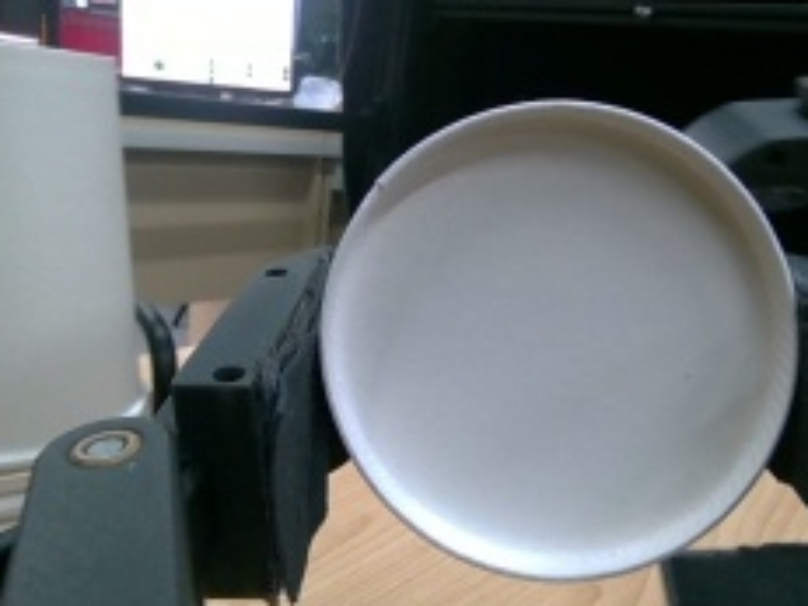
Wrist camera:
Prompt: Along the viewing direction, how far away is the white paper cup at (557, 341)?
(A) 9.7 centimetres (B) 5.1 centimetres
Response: (A) 9.7 centimetres

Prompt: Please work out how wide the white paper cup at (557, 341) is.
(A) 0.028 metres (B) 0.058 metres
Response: (B) 0.058 metres

